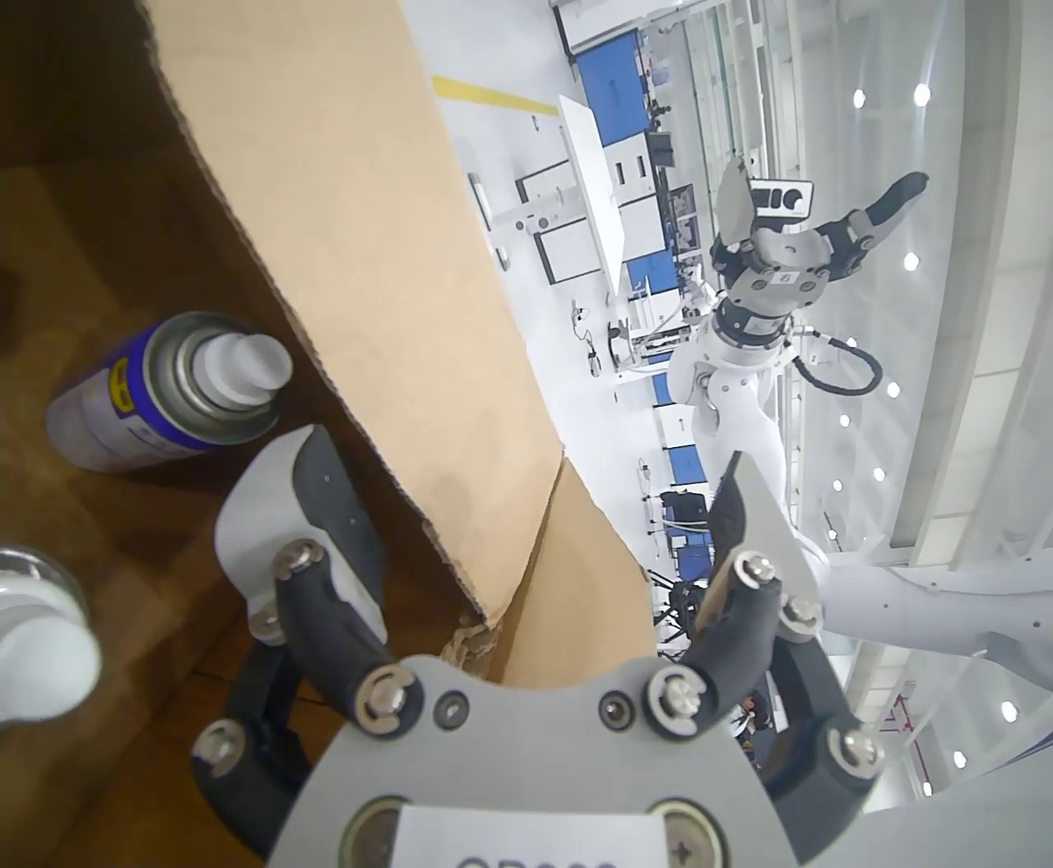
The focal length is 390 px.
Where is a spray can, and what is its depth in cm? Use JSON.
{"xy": [195, 384], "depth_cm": 10.4}
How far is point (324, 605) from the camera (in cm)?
7.1
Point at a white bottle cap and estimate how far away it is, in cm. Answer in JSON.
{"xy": [239, 371], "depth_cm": 10.4}
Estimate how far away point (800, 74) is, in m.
4.564
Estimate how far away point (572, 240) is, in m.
2.818
